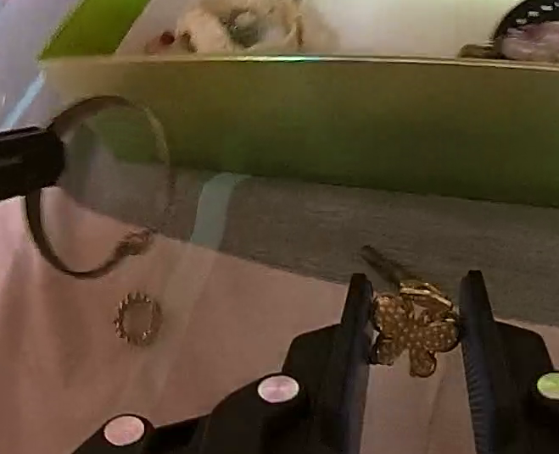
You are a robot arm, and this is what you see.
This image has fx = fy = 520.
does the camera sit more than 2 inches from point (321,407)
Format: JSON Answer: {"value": true}
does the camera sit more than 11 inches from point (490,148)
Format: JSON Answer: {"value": false}
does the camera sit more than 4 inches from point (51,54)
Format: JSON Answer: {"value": true}
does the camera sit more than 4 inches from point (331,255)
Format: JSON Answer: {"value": true}
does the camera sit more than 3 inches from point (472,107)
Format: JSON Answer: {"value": true}
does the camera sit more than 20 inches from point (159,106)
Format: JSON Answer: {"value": false}
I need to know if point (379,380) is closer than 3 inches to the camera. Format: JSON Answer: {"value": false}
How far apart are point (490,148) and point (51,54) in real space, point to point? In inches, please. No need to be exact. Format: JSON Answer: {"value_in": 7}
